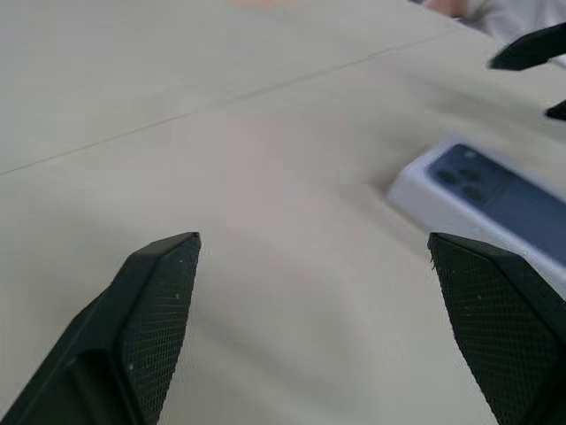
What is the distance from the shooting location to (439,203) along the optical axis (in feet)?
0.72

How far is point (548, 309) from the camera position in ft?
0.20

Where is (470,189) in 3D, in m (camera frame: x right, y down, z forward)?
(0.121, -0.015, 0.225)

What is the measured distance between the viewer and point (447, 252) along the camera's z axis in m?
0.09

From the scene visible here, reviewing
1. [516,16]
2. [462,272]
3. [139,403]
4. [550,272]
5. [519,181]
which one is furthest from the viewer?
[516,16]

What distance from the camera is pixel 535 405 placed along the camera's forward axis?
6.0 cm

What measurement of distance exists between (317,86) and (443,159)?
149 mm

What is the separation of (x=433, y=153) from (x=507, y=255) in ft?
0.62

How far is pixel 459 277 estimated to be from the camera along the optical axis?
0.09m

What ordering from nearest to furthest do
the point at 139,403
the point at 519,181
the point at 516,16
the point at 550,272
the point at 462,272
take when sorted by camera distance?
1. the point at 139,403
2. the point at 462,272
3. the point at 550,272
4. the point at 519,181
5. the point at 516,16

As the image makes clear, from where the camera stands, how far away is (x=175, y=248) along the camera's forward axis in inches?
3.21

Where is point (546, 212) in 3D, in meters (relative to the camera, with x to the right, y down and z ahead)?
(0.171, 0.000, 0.223)

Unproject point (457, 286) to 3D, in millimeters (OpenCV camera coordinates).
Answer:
(43, 18, 86)

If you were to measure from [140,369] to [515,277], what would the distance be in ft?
0.24

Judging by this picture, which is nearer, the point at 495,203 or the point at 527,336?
the point at 527,336

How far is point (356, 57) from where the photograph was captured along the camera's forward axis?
1.322 ft

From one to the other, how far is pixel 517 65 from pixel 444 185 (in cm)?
15.4

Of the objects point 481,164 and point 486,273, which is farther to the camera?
point 481,164

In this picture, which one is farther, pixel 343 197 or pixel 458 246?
pixel 343 197

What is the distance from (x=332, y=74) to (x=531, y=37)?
0.559 ft

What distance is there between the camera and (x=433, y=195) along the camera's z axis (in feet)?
0.72

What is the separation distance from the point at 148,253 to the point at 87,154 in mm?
172

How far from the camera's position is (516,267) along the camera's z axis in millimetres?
71
